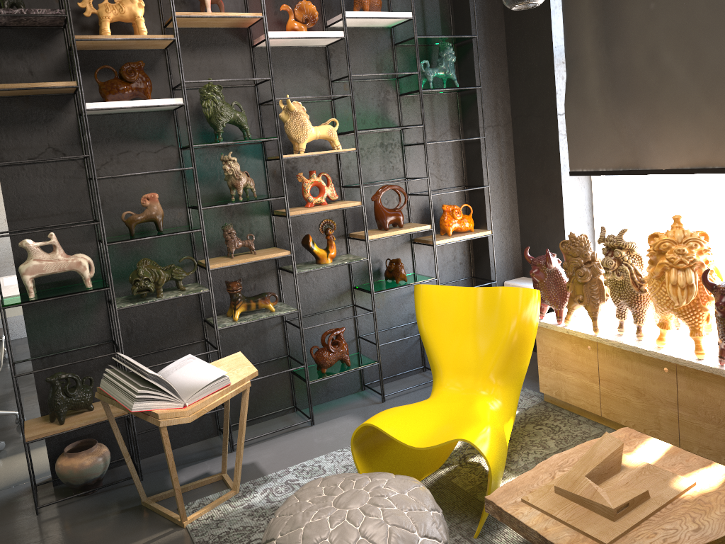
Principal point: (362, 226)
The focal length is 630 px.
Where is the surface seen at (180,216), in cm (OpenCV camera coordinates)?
(-104, -6, 359)

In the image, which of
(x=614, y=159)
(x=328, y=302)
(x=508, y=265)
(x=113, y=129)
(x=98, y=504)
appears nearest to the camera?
(x=98, y=504)

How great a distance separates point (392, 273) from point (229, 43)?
5.73ft

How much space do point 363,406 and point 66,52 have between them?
267cm

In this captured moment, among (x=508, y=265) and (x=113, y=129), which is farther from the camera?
(x=508, y=265)

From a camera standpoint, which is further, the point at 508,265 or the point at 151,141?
the point at 508,265

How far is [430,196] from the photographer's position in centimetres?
408

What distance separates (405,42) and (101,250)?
2287 millimetres

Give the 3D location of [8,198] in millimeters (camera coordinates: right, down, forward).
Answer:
(-1794, -141, 3171)

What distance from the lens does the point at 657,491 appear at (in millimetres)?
2200

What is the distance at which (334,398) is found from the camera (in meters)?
4.14

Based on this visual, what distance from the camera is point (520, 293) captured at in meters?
2.98

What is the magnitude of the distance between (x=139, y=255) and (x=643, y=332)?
273 cm

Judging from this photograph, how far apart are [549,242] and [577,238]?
3.46 feet

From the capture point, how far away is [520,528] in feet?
7.04

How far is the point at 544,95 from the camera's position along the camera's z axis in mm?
4179

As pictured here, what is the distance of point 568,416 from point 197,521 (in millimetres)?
2044

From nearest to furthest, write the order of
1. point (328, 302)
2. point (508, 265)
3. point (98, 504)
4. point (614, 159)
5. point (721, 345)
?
point (721, 345)
point (98, 504)
point (614, 159)
point (328, 302)
point (508, 265)

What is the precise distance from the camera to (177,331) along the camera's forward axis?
362 centimetres

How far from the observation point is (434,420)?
9.34ft

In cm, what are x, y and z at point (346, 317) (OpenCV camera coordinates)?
(-11, 60, 415)

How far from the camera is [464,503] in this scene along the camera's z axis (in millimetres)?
2794

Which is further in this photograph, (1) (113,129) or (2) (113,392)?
(1) (113,129)
